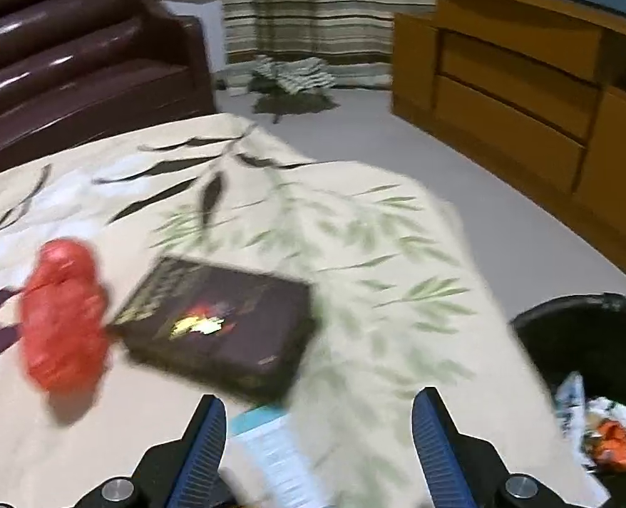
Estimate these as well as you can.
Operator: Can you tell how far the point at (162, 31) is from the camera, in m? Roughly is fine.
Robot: 1.74 m.
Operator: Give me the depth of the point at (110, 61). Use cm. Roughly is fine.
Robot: 181 cm.
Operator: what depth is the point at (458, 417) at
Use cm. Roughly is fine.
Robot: 17 cm.
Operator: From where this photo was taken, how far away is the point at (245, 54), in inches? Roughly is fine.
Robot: 86 in.
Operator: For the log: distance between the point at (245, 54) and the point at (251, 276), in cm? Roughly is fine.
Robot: 228 cm.
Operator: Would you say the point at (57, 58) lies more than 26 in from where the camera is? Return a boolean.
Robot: True
